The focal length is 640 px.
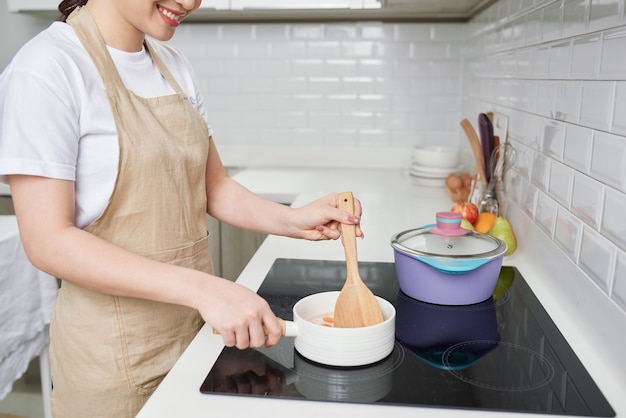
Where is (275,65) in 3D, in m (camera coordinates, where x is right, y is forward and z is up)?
(-0.16, 2.77, 0.62)

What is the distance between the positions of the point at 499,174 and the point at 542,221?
1.34ft

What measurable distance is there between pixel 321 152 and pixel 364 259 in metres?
1.36

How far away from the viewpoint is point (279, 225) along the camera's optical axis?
51.5 inches

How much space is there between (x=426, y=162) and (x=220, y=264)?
88cm

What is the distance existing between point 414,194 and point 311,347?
147cm

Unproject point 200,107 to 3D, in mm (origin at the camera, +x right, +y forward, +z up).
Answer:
(-238, 1349, 214)

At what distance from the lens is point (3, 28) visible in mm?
2609

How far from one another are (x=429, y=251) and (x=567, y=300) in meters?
0.27

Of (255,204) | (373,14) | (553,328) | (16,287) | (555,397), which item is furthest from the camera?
(373,14)

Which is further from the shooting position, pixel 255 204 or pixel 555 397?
pixel 255 204

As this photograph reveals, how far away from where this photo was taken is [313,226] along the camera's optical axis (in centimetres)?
124

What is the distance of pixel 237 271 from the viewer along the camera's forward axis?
2.45m

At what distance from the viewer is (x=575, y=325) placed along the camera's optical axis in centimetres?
111

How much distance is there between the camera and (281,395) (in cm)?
84

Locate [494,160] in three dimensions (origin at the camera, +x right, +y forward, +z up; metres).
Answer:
(0.50, 1.77, 0.13)

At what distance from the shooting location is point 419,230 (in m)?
1.32

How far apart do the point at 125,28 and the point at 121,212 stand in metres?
0.32

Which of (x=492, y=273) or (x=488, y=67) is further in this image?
(x=488, y=67)

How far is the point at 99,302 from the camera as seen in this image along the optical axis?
3.61 feet

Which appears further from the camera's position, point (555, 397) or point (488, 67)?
point (488, 67)

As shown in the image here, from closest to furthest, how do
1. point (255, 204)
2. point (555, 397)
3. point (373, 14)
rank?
point (555, 397)
point (255, 204)
point (373, 14)

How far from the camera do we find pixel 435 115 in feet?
9.03
